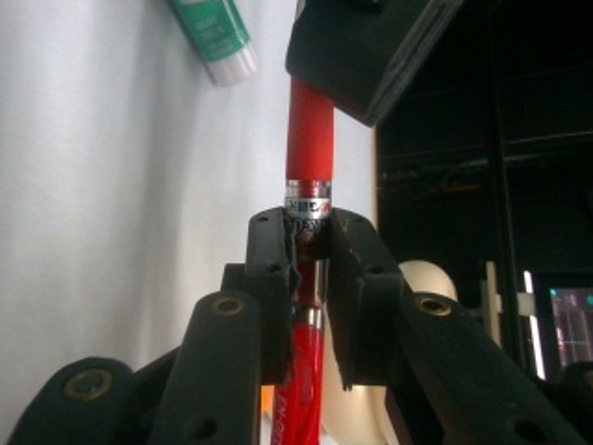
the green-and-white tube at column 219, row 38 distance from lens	18.1 cm
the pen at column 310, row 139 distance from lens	8.9 cm
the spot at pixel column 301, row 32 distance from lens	7.1 cm
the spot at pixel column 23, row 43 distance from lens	11.5 cm
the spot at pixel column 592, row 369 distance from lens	5.9 cm
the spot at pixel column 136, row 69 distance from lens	15.6 cm
